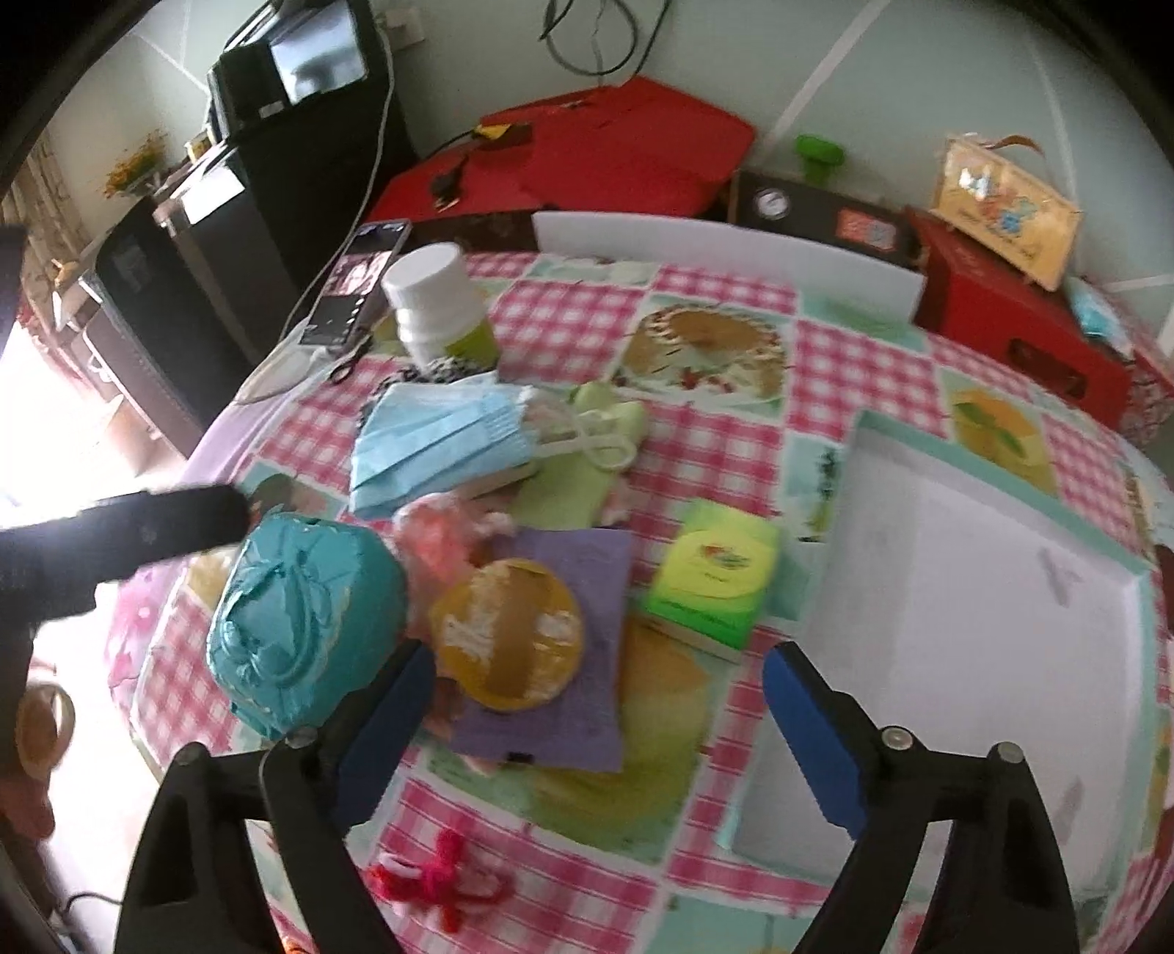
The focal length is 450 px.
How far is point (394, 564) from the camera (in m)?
0.148
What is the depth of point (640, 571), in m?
0.216
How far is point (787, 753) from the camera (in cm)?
15.9
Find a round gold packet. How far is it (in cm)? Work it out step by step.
Pixel: (507, 630)
Endpoints: (494, 562), (523, 709)
Apparent size = √((523 - 494)² + (709 - 562)²) = 150 px
Real size ≈ 5.1 cm
Depth = focal length × real size / apparent size = 450 × 5.1 / 150 = 15.3 cm
